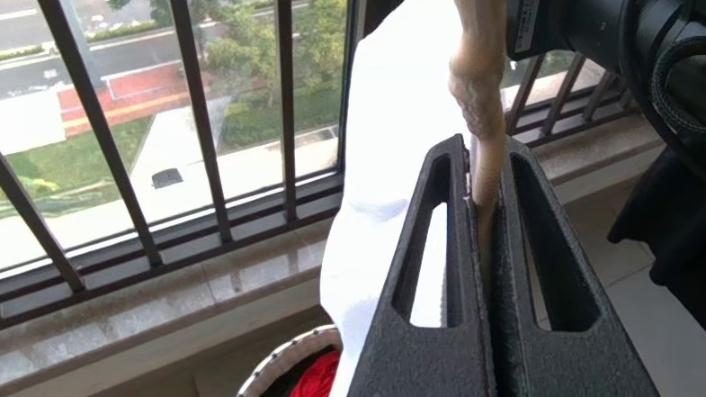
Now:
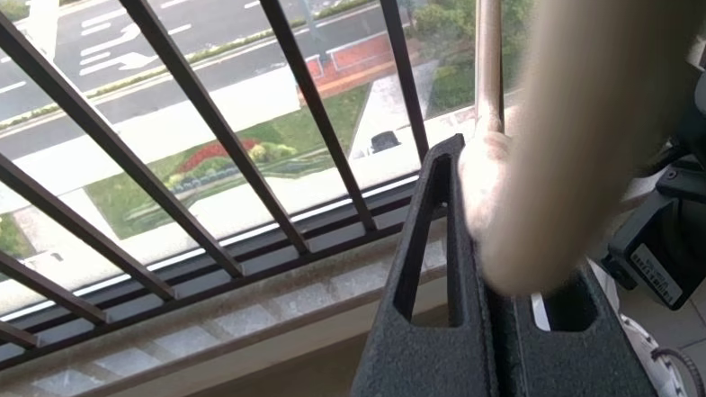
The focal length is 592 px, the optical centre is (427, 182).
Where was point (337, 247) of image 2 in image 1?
[118, 283]
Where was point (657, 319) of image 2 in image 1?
hidden
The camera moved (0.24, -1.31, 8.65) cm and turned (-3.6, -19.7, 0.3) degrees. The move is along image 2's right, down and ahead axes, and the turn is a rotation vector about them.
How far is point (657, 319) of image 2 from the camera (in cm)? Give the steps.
In image 1: hidden, so can't triangulate
Estimated depth ≈ 133.8 cm
